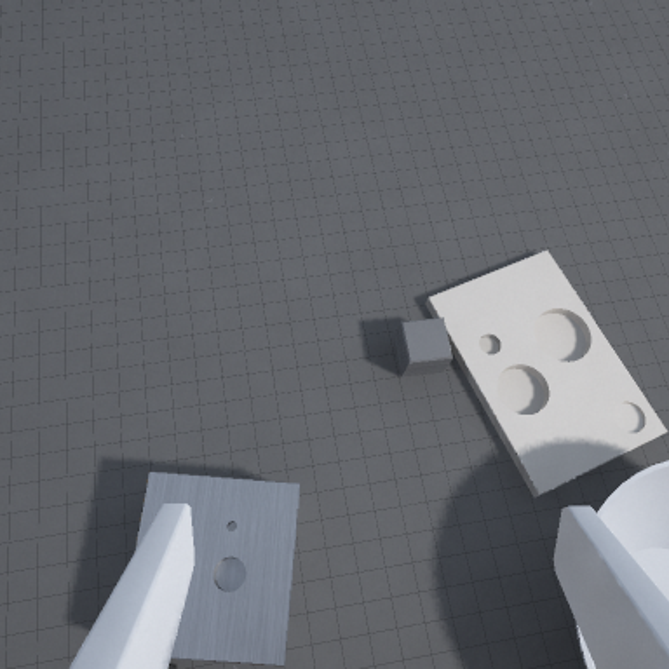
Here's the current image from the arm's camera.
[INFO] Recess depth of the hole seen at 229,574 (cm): 1.4
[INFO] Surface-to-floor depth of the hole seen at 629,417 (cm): 0.3
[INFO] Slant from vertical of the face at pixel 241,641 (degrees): 90
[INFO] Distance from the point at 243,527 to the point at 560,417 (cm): 21.3
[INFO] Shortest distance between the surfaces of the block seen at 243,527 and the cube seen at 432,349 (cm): 10.2
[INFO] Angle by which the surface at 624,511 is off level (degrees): 57
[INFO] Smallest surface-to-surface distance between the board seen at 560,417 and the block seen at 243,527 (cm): 13.4
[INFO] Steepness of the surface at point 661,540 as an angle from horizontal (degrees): 47
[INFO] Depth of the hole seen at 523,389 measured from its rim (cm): 0.9
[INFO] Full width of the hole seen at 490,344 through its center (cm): 1.5
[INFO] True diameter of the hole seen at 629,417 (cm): 2.1
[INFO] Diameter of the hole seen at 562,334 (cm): 4.0
